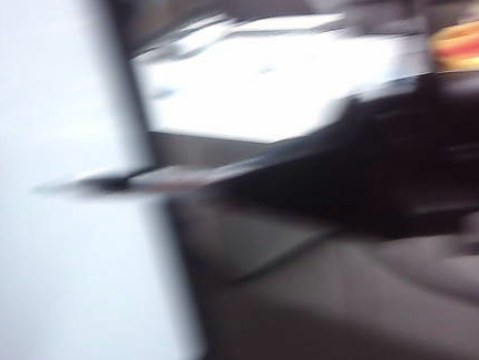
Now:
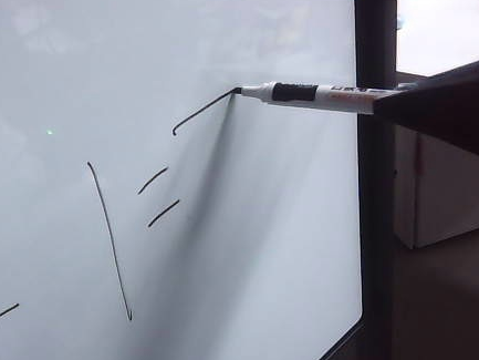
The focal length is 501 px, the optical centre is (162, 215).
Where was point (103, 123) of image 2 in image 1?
out of view
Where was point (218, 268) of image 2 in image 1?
[34, 340]
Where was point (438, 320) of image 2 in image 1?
[273, 341]
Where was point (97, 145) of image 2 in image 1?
out of view
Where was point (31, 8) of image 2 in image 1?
out of view
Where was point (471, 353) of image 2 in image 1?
out of view
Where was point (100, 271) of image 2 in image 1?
out of view
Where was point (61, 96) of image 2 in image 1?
out of view
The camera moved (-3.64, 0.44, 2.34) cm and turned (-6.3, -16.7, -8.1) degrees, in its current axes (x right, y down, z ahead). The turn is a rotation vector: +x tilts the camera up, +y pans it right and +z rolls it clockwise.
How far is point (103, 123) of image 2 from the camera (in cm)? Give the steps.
Same point in image 1: out of view, so can't triangulate
Estimated depth ≈ 29.5 cm
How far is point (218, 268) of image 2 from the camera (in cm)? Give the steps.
Same point in image 1: (34, 340)
Lens distortion: small
With the camera's turn undone = (34, 340) rotated by (6.3, 16.7, 8.1) degrees = (172, 271)
Parallax in x = 172 − 218 = -46 px
Pixels from centre = 172 − 162 = 10 px
Depth = (focal length × move right − pixels from centre × move ahead) / parallax = (501 × (-3.64) − 10 × 2.34) / (-46) = (-1823.64 − 23.4) / (-46) = -1847.04 / (-46) = 40.2 cm
